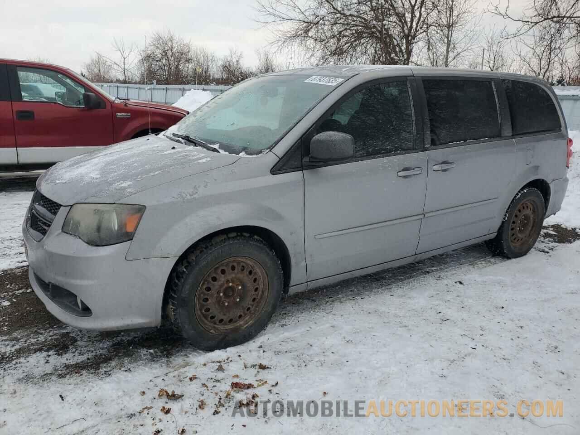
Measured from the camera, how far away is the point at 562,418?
7.99 ft

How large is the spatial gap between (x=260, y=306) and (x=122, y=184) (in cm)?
113

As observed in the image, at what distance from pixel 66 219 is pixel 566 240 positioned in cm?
526

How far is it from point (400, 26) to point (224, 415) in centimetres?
1302

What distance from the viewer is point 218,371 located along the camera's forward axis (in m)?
2.69

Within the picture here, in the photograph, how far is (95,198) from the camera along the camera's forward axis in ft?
8.62

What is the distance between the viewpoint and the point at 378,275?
13.8ft

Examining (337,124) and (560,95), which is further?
(560,95)

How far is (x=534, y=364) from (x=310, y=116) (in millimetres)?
2100

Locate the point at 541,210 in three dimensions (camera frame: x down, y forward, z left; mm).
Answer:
(-66, 4754, -2544)

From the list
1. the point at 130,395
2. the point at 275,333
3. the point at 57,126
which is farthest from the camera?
the point at 57,126

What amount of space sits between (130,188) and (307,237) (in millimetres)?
1161

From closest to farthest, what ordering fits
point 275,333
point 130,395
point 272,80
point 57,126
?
point 130,395, point 275,333, point 272,80, point 57,126

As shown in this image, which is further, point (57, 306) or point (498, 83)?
point (498, 83)

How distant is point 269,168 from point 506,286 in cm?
244

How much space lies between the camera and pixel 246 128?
3.37m

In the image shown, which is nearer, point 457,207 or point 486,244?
point 457,207

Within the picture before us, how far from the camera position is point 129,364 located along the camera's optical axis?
276 cm

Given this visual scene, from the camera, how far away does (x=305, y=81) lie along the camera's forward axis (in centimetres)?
355

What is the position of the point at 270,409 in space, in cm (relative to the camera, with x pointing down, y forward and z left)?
(98, 240, 10)

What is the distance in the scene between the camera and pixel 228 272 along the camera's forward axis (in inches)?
112

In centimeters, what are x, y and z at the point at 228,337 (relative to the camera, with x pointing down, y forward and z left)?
(74, 292, 38)

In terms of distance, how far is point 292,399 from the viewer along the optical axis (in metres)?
2.49
